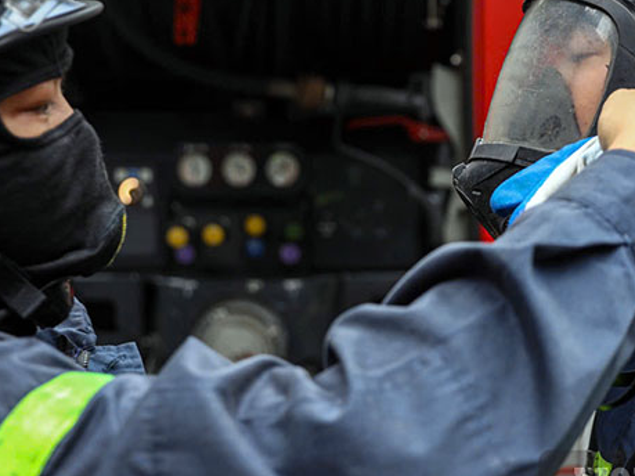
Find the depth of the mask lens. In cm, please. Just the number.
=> 131
